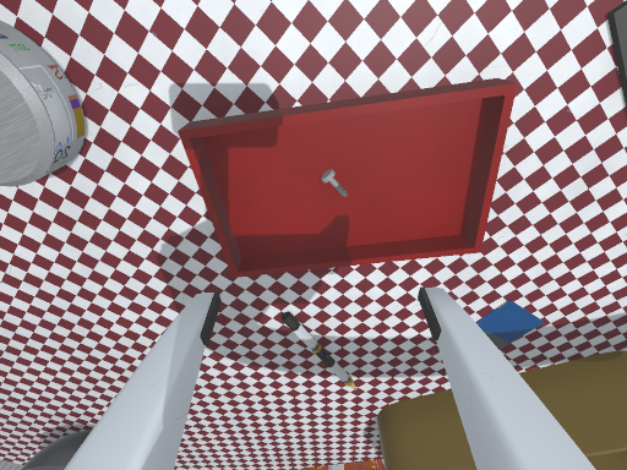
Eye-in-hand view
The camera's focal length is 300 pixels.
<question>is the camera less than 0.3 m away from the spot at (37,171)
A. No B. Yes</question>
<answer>B</answer>
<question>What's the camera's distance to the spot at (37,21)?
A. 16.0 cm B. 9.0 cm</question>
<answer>A</answer>
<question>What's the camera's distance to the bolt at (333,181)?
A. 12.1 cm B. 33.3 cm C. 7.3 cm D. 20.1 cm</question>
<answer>D</answer>
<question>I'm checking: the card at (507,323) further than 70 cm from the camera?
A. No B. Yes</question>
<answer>A</answer>
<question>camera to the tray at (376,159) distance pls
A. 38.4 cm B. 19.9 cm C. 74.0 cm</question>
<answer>B</answer>
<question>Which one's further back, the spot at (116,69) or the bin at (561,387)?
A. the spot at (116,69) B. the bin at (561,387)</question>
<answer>B</answer>
